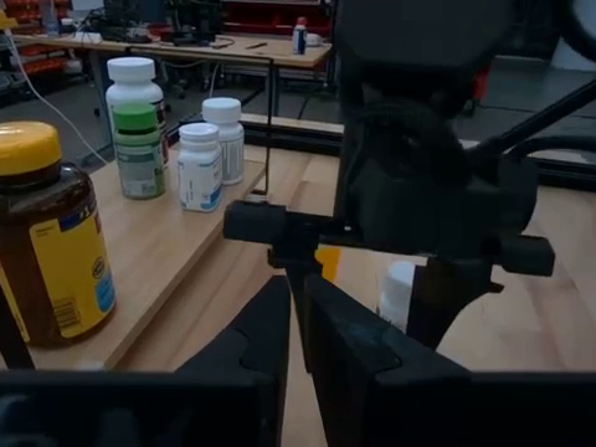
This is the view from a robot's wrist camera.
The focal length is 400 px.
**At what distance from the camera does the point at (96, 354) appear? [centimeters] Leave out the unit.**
25.3

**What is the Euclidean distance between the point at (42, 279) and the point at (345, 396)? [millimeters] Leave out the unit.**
219

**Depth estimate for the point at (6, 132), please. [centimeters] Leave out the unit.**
20.7

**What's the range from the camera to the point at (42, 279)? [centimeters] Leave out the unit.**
22.4

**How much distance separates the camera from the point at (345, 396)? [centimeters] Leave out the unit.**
7.3

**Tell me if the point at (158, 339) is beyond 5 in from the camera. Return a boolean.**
True

